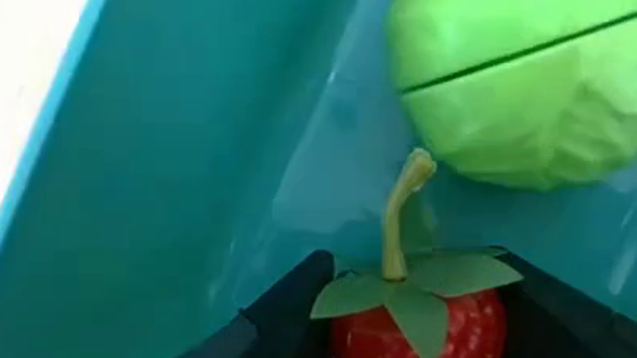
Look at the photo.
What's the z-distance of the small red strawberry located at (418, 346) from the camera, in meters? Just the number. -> 0.076
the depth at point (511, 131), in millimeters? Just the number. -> 80
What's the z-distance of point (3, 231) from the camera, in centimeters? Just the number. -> 8.1
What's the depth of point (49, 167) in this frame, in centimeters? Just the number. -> 8.2
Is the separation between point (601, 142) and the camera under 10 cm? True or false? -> True
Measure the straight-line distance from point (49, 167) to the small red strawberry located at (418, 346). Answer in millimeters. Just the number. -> 63
